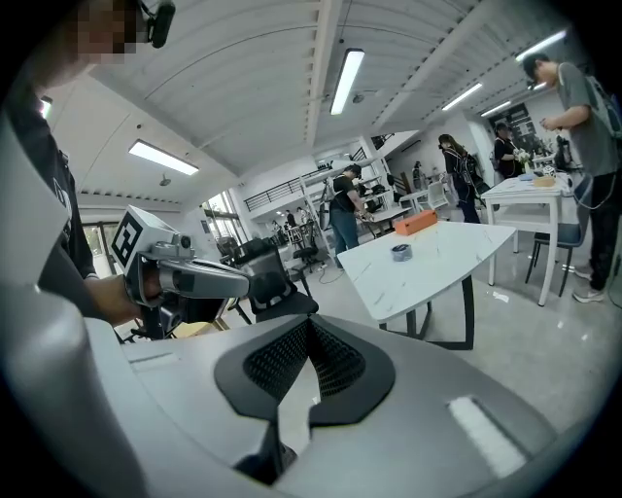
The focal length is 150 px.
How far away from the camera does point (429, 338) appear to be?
75.3cm

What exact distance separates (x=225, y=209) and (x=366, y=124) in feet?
16.994

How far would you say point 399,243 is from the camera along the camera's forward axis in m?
0.738

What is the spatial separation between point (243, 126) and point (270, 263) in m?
2.281

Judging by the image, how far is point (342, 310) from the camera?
59.11 inches

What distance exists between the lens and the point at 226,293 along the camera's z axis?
5.74 inches

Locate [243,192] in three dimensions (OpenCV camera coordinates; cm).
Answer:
(-238.0, -179.9, 471.1)

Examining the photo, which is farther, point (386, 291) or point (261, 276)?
point (261, 276)

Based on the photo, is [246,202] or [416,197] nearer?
[416,197]

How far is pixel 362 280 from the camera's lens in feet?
1.806

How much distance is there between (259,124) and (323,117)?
1264 mm

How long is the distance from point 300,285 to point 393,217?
197.1 centimetres

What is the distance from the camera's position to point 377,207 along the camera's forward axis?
3652mm

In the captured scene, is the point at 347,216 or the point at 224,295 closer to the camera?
the point at 224,295

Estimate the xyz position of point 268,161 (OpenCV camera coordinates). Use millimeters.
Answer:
(-1053, -2003, 3261)

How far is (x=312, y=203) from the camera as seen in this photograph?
9.843 feet

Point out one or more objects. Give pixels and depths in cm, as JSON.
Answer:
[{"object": "tape", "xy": [400, 252], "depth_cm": 54.8}]

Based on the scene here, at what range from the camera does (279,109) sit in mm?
1847
